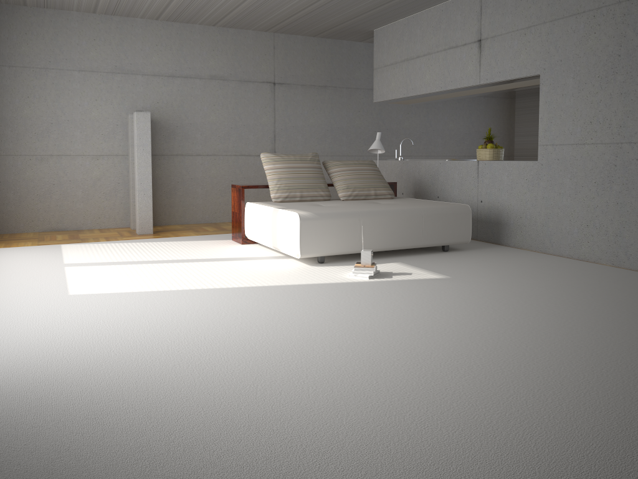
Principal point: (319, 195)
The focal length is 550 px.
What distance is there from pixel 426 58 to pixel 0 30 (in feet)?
19.3

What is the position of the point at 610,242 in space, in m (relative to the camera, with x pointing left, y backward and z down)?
(-2.83, -5.34, 0.45)

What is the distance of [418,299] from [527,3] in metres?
3.92

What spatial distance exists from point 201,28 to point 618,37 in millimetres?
5951

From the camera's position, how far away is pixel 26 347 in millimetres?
3054

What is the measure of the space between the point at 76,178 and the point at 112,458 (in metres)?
6.83

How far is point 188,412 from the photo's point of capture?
2.26 metres

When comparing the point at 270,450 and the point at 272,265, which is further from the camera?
the point at 272,265

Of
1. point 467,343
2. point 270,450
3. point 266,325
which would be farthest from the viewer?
point 266,325

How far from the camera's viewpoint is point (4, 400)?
7.80 feet

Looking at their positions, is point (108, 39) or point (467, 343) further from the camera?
point (108, 39)

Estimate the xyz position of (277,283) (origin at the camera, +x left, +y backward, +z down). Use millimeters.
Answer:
(346, -4605, 736)

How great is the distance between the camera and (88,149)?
8.07m

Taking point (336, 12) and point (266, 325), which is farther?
point (336, 12)

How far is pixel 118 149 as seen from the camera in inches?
325

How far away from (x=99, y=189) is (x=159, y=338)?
18.3 ft

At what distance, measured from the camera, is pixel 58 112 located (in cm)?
786

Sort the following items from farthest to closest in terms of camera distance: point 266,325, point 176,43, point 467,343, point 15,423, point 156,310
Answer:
1. point 176,43
2. point 156,310
3. point 266,325
4. point 467,343
5. point 15,423

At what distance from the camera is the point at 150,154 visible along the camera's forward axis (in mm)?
7541

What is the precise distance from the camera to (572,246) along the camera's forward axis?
574cm

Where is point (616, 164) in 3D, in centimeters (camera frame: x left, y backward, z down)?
(-284, -527, -29)

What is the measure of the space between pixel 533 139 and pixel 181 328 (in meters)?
9.71

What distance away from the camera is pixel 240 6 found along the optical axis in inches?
301
